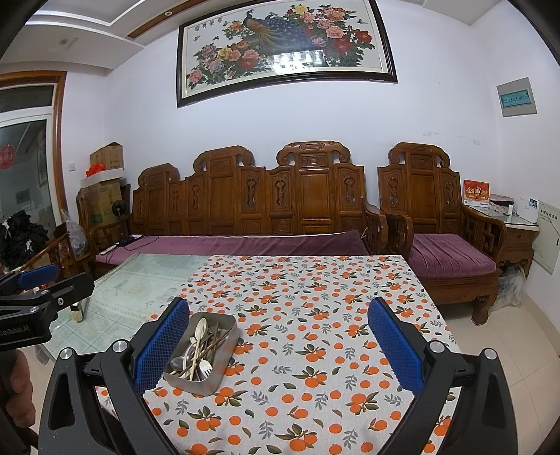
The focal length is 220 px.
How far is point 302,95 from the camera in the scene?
55.74 inches

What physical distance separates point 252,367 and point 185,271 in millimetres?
581

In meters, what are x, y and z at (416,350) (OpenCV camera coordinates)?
(0.053, 0.047, 0.063)

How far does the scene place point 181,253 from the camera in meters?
1.340

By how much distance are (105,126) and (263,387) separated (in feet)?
9.754

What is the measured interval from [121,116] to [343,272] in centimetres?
260.7

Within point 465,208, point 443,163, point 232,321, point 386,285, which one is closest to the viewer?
point 232,321

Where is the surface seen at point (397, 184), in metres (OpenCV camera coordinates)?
(0.820, -0.306, 1.379)

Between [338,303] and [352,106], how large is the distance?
4.536ft

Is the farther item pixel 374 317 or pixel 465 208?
pixel 465 208

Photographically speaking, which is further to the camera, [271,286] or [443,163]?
[443,163]

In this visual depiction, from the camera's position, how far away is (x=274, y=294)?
26.01 inches

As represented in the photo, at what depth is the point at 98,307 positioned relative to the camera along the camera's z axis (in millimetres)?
578

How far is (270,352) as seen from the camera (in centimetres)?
43.2

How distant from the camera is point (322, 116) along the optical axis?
142.8cm

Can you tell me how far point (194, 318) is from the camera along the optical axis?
19.41 inches

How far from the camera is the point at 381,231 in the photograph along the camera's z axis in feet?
2.951
